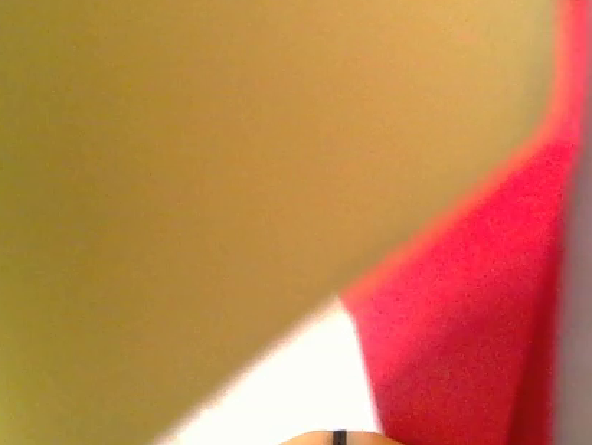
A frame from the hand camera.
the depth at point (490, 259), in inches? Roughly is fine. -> roughly 3 inches
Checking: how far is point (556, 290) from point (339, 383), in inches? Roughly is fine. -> roughly 2 inches
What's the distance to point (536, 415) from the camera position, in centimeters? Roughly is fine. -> roughly 7 centimeters
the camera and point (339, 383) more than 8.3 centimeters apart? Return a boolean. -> true
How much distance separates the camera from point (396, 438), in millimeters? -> roughly 84 millimeters
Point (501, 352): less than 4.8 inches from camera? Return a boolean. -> true
